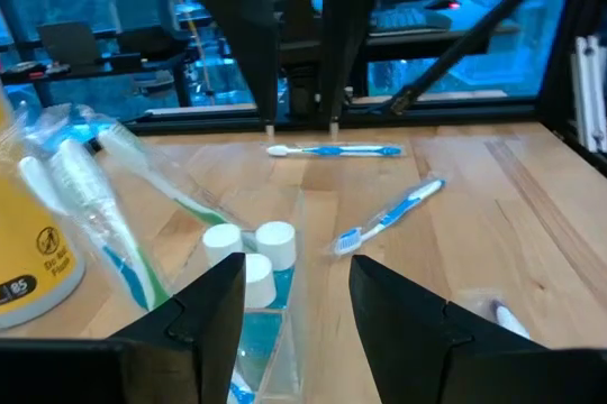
**Question:** How far to the side of the end effector does the white cap at (x=273, y=235) lie? I need it in cm.
**Answer:** 0.4 centimeters left

**Question:** Along the gripper's forward direction, how far do the fingertips have left to the white cap at (x=273, y=235)? I need it in cm.
**Answer:** About 9.2 centimeters

